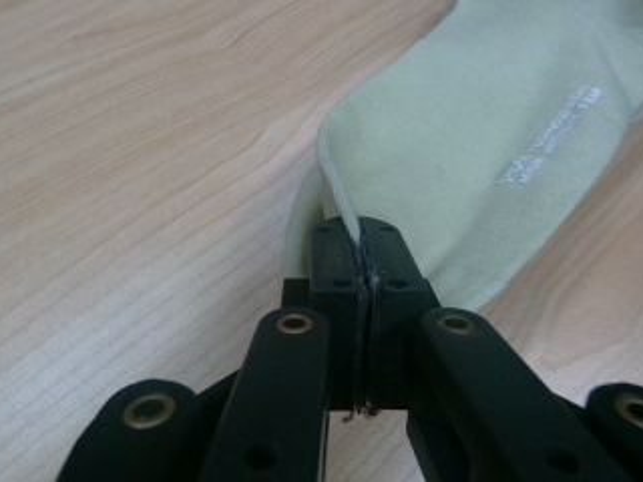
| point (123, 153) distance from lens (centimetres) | 16.6 |
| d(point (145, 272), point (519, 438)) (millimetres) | 125 |
